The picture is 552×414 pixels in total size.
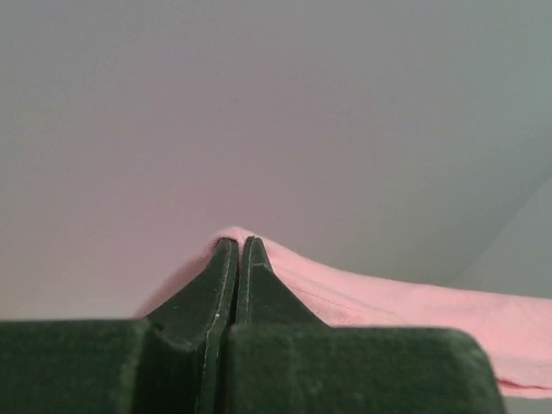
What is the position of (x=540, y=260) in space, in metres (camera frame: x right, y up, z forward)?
(0.524, -0.106, 0.861)

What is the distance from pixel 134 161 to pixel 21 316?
321mm

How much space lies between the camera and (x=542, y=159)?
0.802 meters

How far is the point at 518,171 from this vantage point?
0.804m

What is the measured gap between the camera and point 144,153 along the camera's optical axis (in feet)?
1.701

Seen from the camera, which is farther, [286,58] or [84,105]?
[286,58]

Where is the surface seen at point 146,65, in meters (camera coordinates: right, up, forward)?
(-0.139, 0.151, 0.447)

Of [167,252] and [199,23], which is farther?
[167,252]

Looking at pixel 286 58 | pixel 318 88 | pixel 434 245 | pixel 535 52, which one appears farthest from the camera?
pixel 434 245

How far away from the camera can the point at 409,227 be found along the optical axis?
811mm

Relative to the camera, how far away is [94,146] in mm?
491

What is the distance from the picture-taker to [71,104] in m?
0.447

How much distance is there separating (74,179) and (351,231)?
1.515 feet

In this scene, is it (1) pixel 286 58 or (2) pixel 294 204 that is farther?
(2) pixel 294 204

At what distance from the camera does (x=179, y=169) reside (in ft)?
1.813

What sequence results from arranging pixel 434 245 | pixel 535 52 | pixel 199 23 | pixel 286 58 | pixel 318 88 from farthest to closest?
pixel 434 245 → pixel 535 52 → pixel 318 88 → pixel 286 58 → pixel 199 23

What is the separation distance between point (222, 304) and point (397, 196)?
689 millimetres

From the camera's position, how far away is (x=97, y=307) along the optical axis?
67.3 cm

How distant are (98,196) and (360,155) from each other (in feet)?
1.230

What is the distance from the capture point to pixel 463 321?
1.018 feet

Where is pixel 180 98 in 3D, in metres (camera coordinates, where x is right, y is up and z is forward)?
(-0.110, 0.126, 0.486)

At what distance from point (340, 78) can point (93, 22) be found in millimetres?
296

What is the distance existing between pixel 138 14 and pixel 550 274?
85.9 cm
